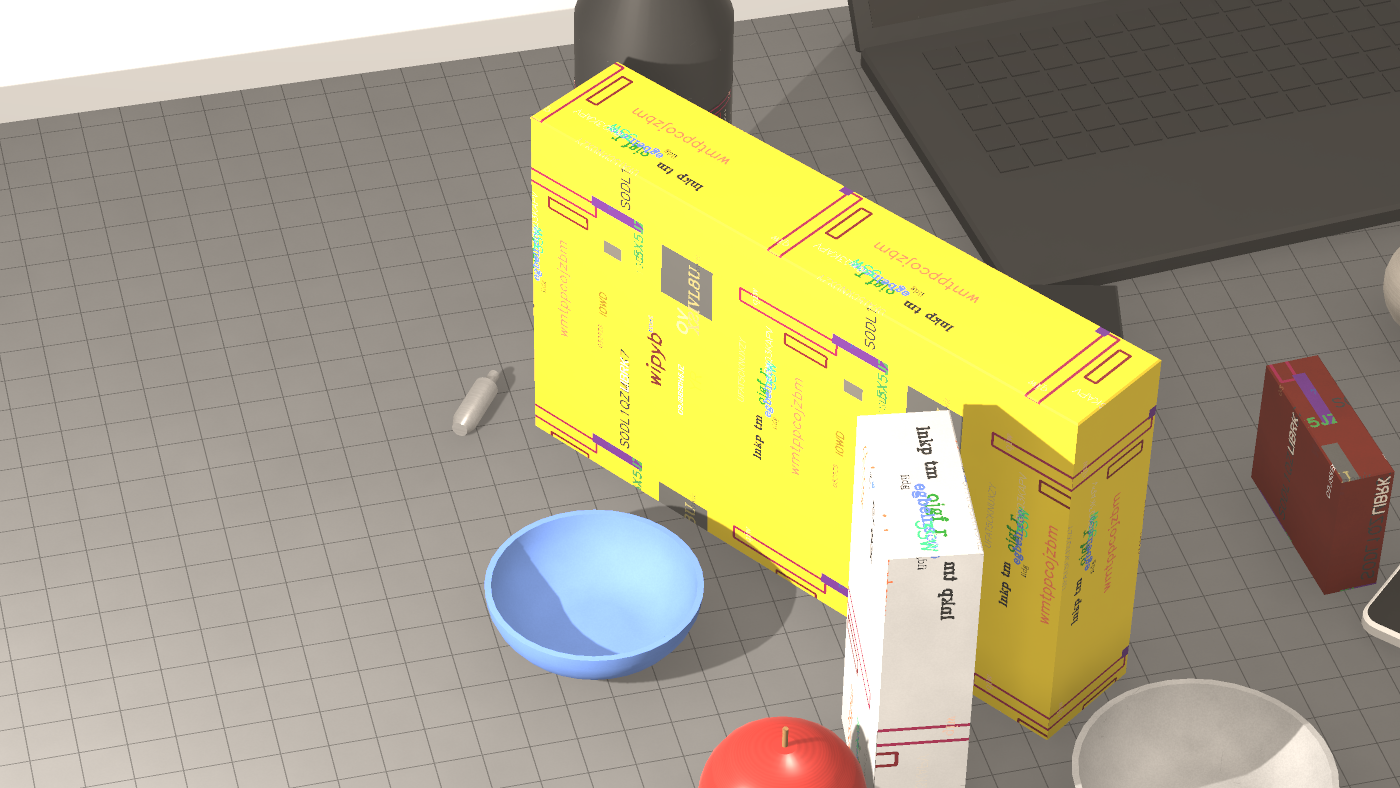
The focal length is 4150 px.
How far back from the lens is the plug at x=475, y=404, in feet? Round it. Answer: 7 feet
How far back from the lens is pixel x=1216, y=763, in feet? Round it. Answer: 6 feet
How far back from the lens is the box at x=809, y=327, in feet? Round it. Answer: 6 feet
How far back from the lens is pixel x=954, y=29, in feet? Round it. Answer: 7 feet
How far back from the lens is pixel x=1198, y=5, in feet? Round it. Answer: 7 feet
